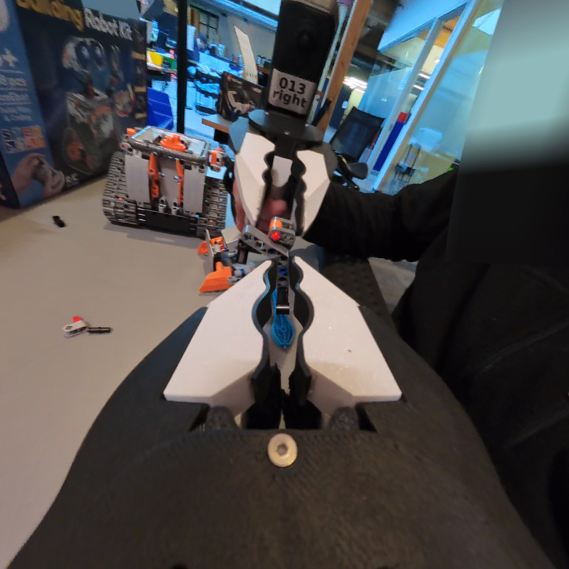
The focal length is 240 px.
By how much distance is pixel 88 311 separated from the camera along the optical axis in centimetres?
22.6

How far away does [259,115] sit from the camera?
221mm

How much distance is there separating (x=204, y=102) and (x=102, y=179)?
17.791ft

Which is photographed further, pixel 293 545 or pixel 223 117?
pixel 223 117

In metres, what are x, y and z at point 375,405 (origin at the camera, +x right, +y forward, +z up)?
(0.023, 0.061, -0.031)

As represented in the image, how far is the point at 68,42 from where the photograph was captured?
0.955 feet

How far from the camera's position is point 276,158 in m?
0.222

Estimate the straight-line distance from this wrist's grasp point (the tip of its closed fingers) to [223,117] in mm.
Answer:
2077

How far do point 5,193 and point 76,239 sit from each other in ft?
0.310

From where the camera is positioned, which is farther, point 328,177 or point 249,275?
point 328,177

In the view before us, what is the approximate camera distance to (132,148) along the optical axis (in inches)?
10.98

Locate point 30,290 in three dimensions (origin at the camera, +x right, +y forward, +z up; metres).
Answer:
(-0.239, 0.225, -0.005)

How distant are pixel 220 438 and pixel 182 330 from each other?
4.3 centimetres

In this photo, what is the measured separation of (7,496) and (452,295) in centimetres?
38.7

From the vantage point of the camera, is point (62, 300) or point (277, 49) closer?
point (277, 49)

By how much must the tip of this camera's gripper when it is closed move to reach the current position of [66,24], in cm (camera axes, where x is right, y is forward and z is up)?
(-25.8, 13.1, 29.2)

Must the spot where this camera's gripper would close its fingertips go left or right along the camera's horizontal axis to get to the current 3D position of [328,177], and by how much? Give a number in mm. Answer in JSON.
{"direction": "right", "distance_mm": 34}

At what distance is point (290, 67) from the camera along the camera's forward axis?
0.661 ft

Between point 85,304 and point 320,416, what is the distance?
24.3 centimetres

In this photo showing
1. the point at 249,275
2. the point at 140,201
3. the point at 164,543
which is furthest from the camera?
the point at 140,201

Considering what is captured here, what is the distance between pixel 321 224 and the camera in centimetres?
36.5

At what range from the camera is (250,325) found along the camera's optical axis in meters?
0.085

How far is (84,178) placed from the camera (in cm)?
37.9

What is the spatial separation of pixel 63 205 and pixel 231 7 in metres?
7.284

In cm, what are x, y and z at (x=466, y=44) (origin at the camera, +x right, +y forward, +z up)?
(224.1, 294.7, 296.9)

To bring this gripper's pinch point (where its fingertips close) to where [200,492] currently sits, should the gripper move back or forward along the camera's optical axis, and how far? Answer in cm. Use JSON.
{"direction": "back", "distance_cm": 10.8}

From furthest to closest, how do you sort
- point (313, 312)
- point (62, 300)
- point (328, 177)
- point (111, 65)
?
point (111, 65), point (62, 300), point (328, 177), point (313, 312)
